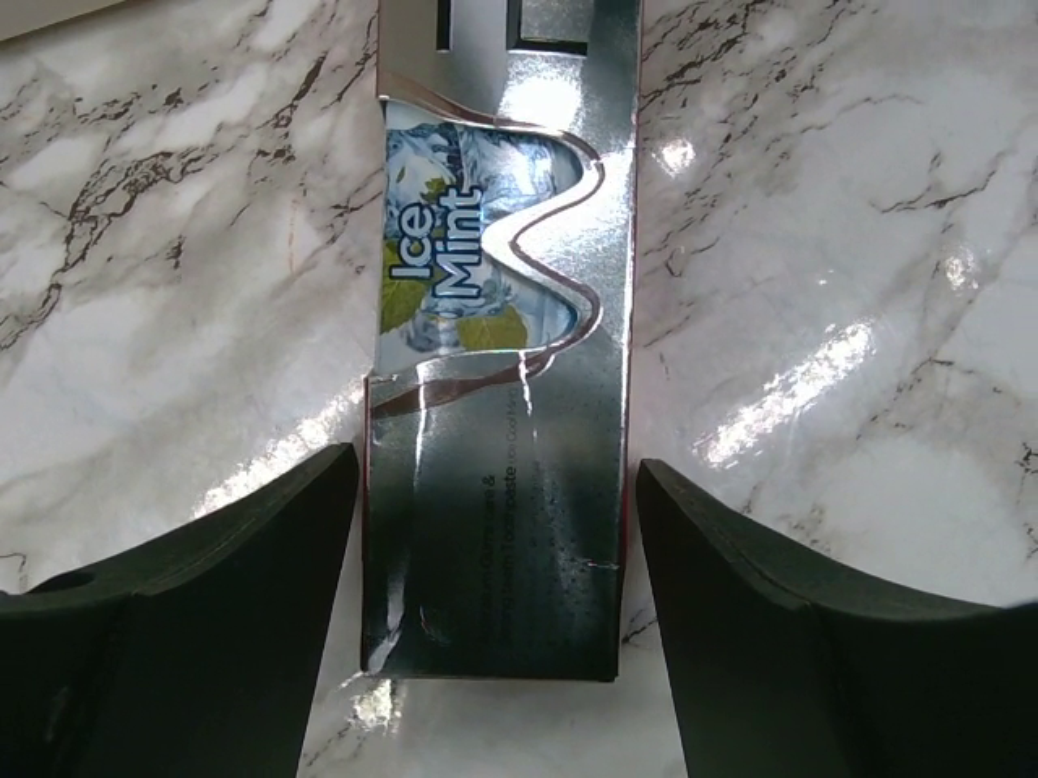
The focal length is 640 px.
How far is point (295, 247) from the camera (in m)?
0.151
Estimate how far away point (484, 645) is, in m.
0.115
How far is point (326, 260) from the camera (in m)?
0.151
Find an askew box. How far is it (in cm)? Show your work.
Location: (498, 381)
Opposite edges: (381, 334), (628, 341)
Apparent size = √((628 - 381)² + (341 - 334)²) = 247 px
Actual size ≈ 4.3 cm
Distance from the camera = focal length × actual size / apparent size = 640 × 4.3 / 247 = 11.1 cm
